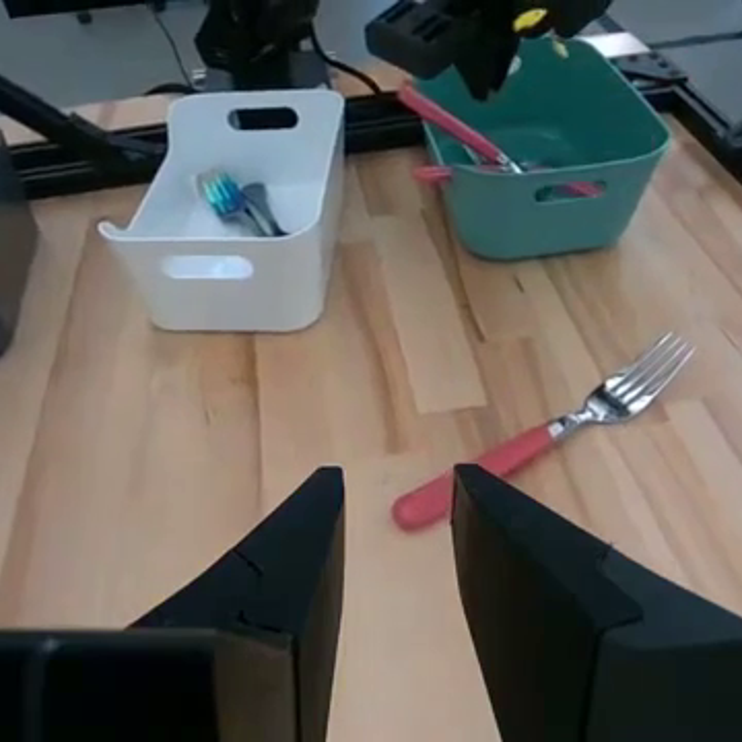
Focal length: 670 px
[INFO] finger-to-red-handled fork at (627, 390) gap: 32 cm.
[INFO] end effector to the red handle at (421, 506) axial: 20 cm.
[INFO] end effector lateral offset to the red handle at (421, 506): Right: 3 cm.
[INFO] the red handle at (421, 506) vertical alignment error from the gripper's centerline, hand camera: Down: 13 cm.
